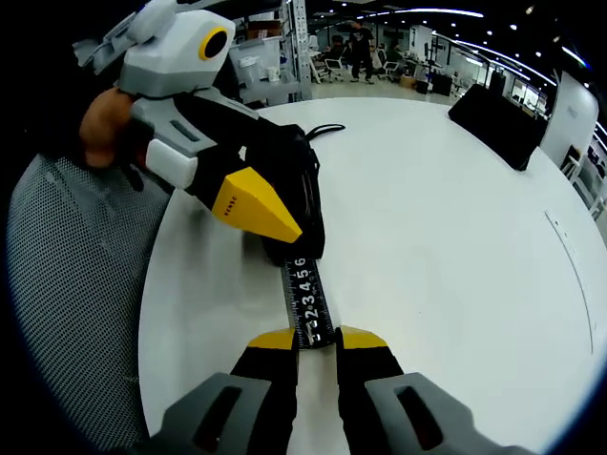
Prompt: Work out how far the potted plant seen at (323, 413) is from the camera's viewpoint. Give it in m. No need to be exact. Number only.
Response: Not found

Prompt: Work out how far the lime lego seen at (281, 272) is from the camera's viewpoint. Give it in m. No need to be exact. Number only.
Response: Lime lego not visible

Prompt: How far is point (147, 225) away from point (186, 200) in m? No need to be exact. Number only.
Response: 0.06

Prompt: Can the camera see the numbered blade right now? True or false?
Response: True

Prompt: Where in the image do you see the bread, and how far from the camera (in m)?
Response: Bread not visible

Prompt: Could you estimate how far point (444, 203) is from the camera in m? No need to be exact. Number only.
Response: 0.18

